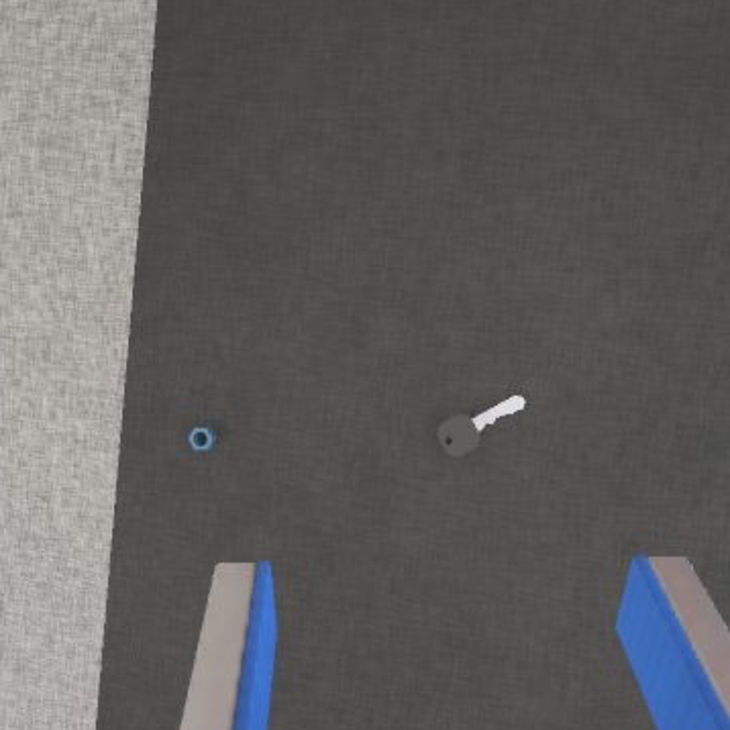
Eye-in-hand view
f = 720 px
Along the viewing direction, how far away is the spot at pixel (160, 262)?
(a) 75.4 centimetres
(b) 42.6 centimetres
(b)

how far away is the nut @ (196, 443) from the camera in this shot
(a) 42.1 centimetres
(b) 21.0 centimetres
(a)

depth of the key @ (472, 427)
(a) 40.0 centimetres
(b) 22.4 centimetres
(a)

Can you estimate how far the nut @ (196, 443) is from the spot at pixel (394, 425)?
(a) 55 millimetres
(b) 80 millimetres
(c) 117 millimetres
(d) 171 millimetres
(c)

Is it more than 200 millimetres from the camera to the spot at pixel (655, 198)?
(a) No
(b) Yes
(b)

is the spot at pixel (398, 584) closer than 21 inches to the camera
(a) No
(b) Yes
(b)

